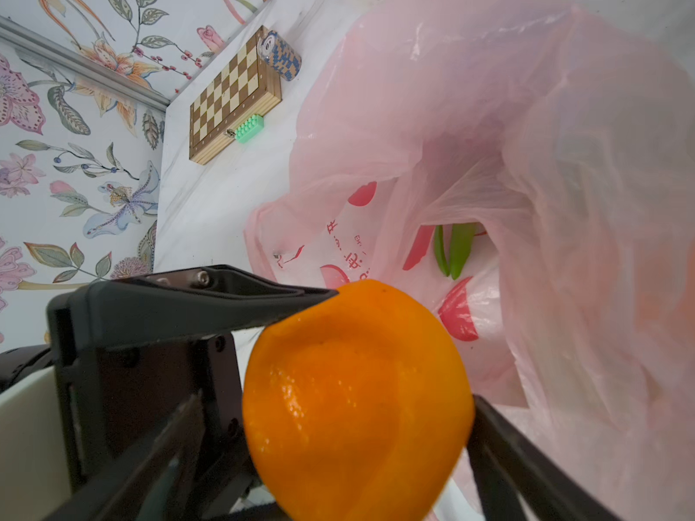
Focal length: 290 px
which one is more distant the point at 122,492 or the point at 86,237
Reply in plain English.
The point at 86,237 is the more distant one.
Kindly provide the distance between the point at 393,293 and the point at 344,434. No need to be exact. Reply in plain English.
Around 4 centimeters.
Measure the point at 86,237 to the point at 122,492, straight line. No need to be exact. Reply in plain English.
The distance is about 79 centimeters.
Distance of the point at 87,82 from the lens? No need to be exact. Reply in plain English.
64 centimeters, roughly.
Which is the far one, the point at 393,293 or the point at 125,153? Reply in plain English.
The point at 125,153, it's more distant.
quick check: the point at 344,434 or the point at 532,422 closer to cam? Reply in plain English.
I'd say the point at 344,434.
Can you measure the point at 532,422 to the point at 87,82? No need to be exact. Reply in plain English.
~99 centimeters
